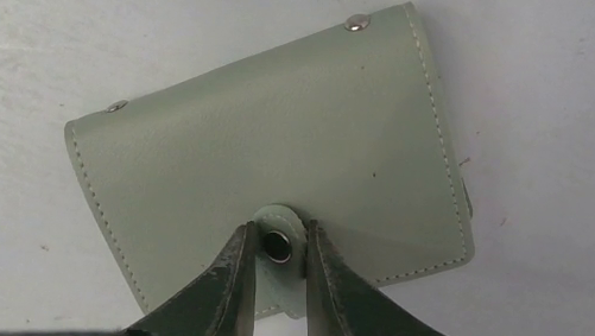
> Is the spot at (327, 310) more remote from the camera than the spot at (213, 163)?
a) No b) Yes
a
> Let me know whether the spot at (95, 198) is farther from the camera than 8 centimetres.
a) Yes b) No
a
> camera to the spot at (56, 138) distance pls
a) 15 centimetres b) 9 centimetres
a
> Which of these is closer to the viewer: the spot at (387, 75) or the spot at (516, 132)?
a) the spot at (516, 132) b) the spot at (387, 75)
b
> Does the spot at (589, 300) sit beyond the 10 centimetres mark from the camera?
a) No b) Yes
b
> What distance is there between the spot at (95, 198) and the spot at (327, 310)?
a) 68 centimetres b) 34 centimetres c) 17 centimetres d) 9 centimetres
d
